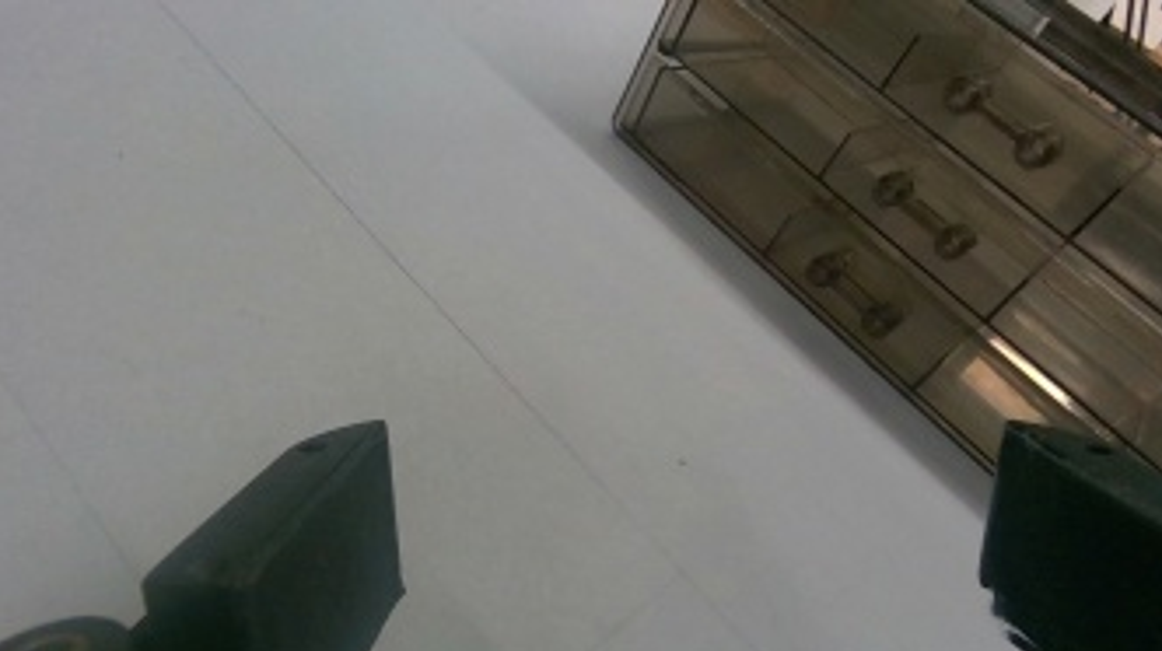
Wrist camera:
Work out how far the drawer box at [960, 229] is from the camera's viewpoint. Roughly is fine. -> around 23 cm
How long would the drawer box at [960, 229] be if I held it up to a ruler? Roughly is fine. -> around 7 cm
